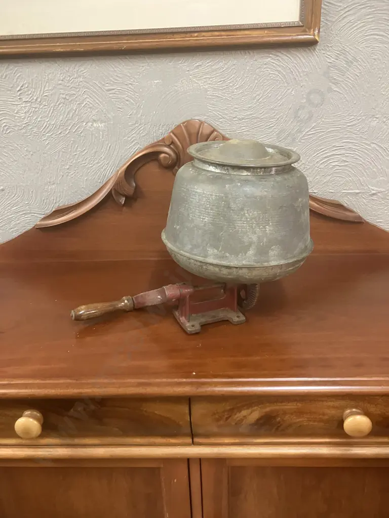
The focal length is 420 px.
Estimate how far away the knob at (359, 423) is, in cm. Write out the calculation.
Edge pixels: (342, 424), (372, 424)
Real span ≈ 5.1 cm
Span in pixels = 372 - 342 = 30 px
Depth = focal length * real span / span in pixels = 420 * 5.1 / 30 = 71.4 cm
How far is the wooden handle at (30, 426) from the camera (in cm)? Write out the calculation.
Edge pixels: (29, 409), (29, 439)
Real span ≈ 5.3 cm
Span in pixels = 439 - 409 = 30 px
Depth = focal length * real span / span in pixels = 420 * 5.3 / 30 = 74.2 cm
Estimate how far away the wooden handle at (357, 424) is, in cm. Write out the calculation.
Edge pixels: (343, 423), (372, 423)
Real span ≈ 5.0 cm
Span in pixels = 372 - 343 = 29 px
Depth = focal length * real span / span in pixels = 420 * 5.0 / 29 = 72.4 cm
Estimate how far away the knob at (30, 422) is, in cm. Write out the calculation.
Edge pixels: (29, 409), (29, 439)
Real span ≈ 5.3 cm
Span in pixels = 439 - 409 = 30 px
Depth = focal length * real span / span in pixels = 420 * 5.3 / 30 = 74.2 cm
